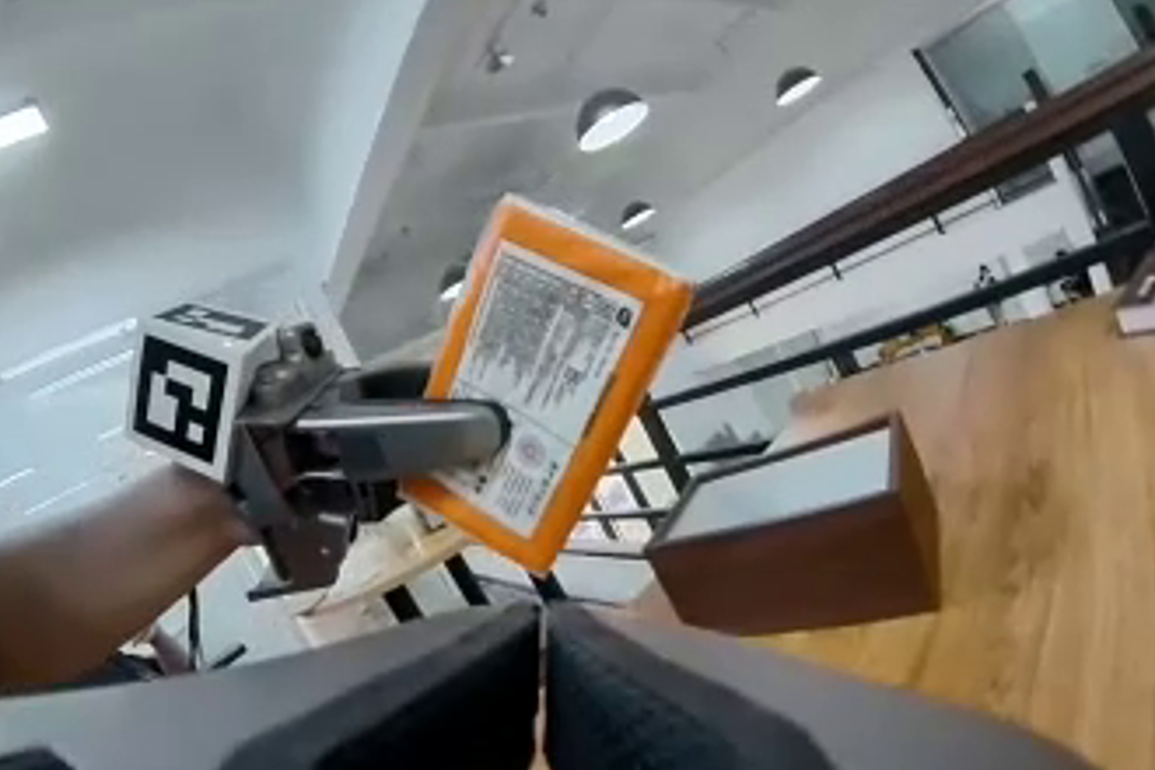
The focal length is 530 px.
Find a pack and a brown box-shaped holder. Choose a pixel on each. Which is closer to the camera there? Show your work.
Pack: at (551, 369), depth ~ 23.3 cm
Brown box-shaped holder: at (799, 533), depth ~ 32.6 cm
Compare the depths: 23.3 < 32.6
Closer to the camera: pack
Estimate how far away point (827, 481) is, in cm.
33.9
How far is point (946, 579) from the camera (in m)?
0.296
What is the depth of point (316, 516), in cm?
26.0
